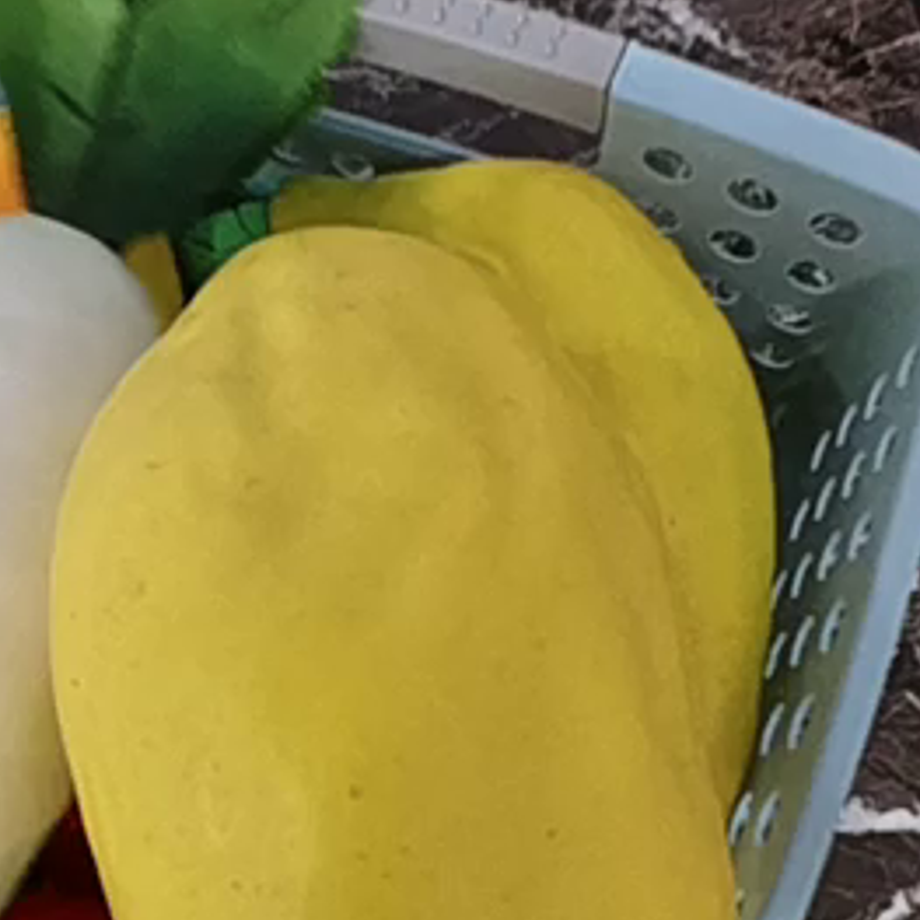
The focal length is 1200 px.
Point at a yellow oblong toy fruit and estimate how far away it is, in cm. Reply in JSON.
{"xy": [386, 739], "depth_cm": 8.2}
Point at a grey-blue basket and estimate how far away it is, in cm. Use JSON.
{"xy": [837, 250], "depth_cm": 18.6}
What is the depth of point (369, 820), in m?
0.080
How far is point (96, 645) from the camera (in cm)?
9.0
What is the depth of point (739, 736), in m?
0.161
